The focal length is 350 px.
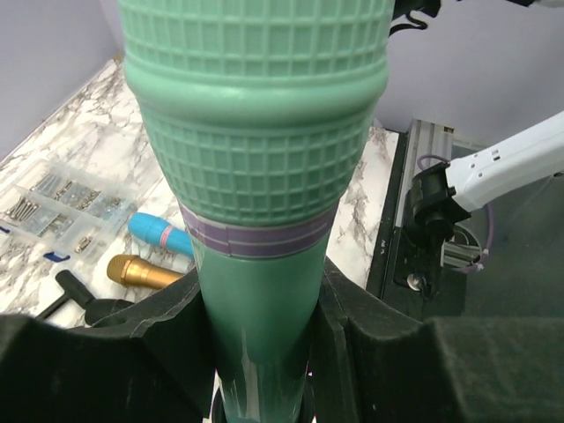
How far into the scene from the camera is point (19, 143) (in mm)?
680

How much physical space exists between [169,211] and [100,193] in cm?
13.1

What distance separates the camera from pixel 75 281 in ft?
1.662

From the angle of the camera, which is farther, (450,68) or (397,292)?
(450,68)

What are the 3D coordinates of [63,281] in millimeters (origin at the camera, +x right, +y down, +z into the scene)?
(-327, 97, 504)

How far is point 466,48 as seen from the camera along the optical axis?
62.0 cm

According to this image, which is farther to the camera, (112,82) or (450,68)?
(112,82)

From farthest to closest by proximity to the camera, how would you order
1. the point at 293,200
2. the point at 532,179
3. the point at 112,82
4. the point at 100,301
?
the point at 112,82, the point at 100,301, the point at 532,179, the point at 293,200

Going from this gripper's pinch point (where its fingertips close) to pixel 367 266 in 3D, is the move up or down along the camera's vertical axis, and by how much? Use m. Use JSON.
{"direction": "down", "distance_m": 0.065}

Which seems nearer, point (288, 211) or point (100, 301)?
point (288, 211)

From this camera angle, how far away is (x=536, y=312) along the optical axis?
532 mm

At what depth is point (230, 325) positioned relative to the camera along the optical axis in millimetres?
90

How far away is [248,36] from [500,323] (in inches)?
1.79

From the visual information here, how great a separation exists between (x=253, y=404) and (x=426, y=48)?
0.704m

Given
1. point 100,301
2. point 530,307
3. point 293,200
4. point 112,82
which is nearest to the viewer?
point 293,200

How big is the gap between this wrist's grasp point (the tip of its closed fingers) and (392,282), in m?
0.448

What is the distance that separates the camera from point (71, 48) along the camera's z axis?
737 mm

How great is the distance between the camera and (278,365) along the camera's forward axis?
9.8cm

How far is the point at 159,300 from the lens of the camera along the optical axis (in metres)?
0.090

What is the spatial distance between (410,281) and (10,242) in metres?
0.651

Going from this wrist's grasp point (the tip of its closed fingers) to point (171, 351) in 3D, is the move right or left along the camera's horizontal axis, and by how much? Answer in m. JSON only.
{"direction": "left", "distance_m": 0.017}

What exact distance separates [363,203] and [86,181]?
51.0cm

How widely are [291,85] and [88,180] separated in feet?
2.239

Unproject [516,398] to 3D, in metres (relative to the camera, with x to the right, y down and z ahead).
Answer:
(0.020, 0.016, 0.029)

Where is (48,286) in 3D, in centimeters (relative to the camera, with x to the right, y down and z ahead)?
(-35.8, 10.8, 51.8)

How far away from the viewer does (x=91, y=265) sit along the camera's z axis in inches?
21.31

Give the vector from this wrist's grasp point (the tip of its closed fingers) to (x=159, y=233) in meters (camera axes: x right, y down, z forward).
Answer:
(-0.187, 0.008, 0.386)
